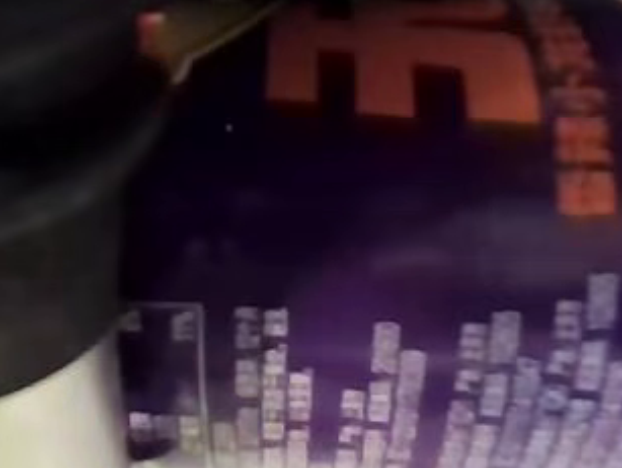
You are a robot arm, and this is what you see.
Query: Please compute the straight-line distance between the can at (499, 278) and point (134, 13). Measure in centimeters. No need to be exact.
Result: The Euclidean distance from the can at (499, 278) to point (134, 13) measures 5 centimeters.
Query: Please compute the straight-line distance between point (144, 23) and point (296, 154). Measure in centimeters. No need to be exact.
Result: The Euclidean distance from point (144, 23) to point (296, 154) measures 3 centimeters.
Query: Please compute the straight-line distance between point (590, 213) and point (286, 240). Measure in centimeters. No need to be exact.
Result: The Euclidean distance from point (590, 213) to point (286, 240) measures 3 centimeters.
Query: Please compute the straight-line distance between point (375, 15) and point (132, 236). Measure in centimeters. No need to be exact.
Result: The Euclidean distance from point (375, 15) to point (132, 236) measures 4 centimeters.
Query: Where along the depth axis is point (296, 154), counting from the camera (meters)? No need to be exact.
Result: Measured from the camera, point (296, 154) is 0.07 meters away.
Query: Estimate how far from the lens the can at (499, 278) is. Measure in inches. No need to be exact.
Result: The can at (499, 278) appears at a camera distance of 3 inches.
